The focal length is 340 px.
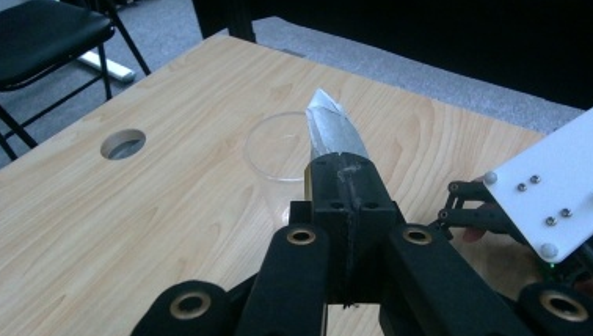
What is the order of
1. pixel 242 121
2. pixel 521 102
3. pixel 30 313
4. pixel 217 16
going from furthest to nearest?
pixel 217 16
pixel 521 102
pixel 242 121
pixel 30 313

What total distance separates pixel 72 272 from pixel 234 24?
135.3cm

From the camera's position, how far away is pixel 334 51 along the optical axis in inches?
64.82

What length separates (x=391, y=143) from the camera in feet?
1.208

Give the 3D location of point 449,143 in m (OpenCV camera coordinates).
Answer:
(0.166, -0.026, 0.363)

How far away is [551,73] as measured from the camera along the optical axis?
111.7cm

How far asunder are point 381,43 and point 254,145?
50.91 inches

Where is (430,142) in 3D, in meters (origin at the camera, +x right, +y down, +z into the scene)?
(0.146, -0.028, 0.365)

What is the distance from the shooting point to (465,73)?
1.272 meters

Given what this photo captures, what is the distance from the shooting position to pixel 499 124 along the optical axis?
37.9cm

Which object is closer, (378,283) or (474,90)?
(378,283)

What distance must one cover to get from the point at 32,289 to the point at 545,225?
0.367m

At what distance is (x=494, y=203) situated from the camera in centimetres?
23.6

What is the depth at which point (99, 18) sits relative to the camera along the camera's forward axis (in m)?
1.044

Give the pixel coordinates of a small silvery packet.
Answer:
[331,127]

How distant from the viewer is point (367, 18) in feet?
4.512

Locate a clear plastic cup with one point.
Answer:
(278, 151)

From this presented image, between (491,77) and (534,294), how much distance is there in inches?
55.62

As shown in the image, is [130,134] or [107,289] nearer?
[107,289]
